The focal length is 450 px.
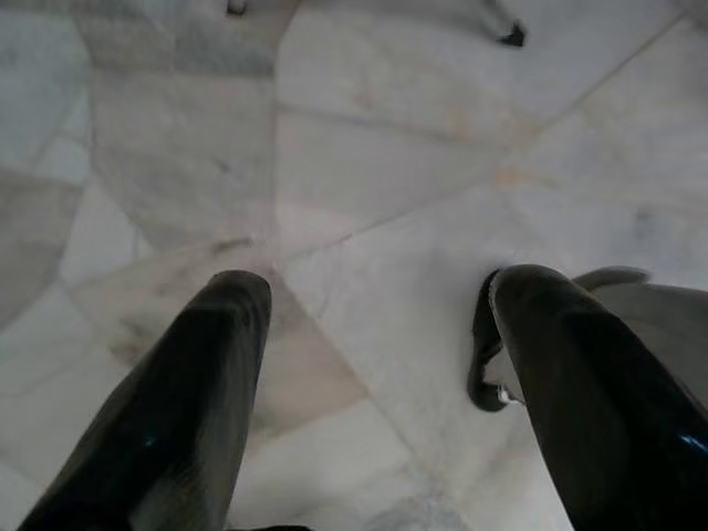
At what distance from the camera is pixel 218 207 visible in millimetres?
674

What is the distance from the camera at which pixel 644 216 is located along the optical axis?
586 millimetres

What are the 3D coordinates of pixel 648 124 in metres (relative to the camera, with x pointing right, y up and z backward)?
(0.374, 0.184, -0.581)

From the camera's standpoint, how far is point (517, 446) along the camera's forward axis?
24.08 inches

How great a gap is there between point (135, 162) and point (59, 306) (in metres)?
0.268

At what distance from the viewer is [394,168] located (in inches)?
24.90

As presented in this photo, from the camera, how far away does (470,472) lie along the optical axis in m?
0.623

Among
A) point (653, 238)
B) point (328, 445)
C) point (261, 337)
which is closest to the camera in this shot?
point (261, 337)

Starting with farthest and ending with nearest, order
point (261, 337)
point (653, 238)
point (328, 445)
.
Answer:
point (328, 445) → point (653, 238) → point (261, 337)

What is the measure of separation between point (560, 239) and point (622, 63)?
9.47 inches

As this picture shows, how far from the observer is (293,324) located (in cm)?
65.8

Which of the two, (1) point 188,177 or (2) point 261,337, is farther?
(1) point 188,177

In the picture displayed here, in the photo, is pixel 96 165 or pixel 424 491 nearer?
pixel 424 491

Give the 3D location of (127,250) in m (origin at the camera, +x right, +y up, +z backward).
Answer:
(-0.363, 0.024, -0.700)

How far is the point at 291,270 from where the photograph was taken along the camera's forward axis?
658 millimetres

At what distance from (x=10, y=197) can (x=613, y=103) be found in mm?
933

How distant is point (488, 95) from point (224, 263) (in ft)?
1.464

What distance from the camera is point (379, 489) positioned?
64.4cm

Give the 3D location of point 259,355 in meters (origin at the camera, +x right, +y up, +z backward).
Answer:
(-0.021, -0.019, -0.093)

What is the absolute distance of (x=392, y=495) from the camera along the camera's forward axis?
0.641 meters

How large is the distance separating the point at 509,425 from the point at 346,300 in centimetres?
28.0

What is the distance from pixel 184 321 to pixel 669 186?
67.3 cm
